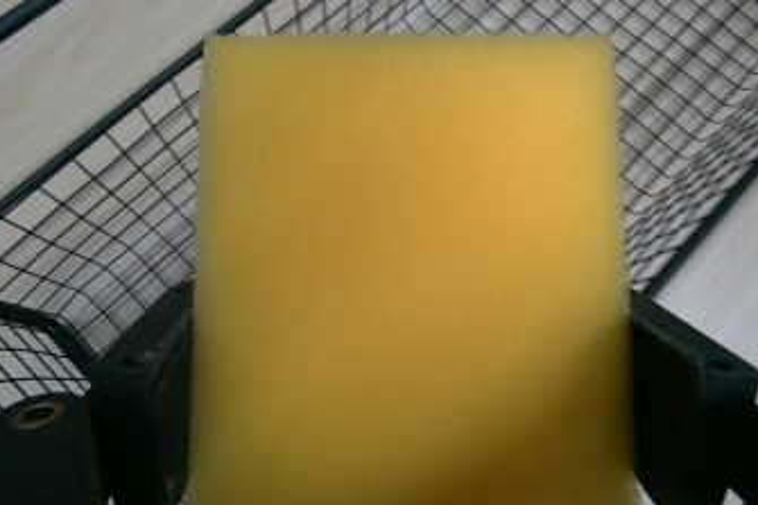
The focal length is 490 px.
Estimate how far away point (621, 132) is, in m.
0.231
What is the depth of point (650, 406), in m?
0.072
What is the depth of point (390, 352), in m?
0.073
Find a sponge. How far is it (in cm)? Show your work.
Position in the image: (406, 281)
Edges: (195, 288), (625, 288)
Size in the image = 625 - 195 = 430 px
Actual size ~ 6.6 cm
Distance from the camera = focal length * actual size / size in the image = 490 * 6.6 / 430 = 7.5 cm
